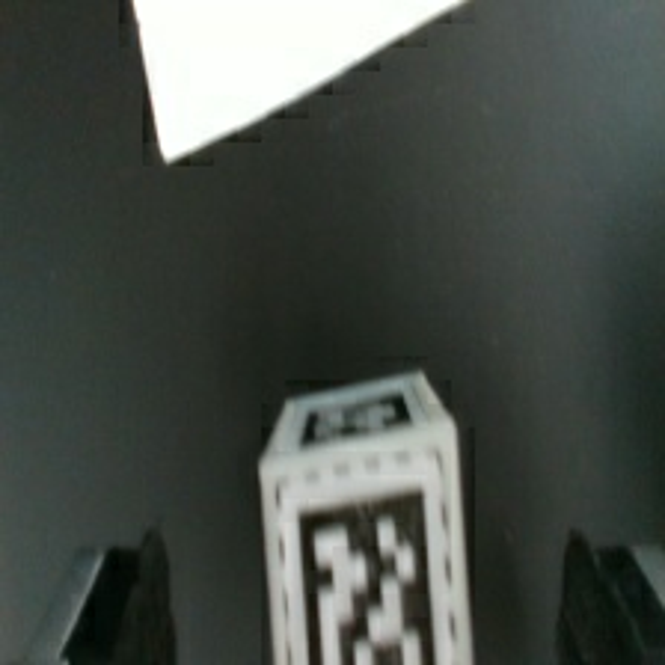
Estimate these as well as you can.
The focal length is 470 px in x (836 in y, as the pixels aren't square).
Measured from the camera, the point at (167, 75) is 4 inches away.
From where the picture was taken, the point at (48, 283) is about 4 inches away.
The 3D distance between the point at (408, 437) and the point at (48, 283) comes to 3 inches.
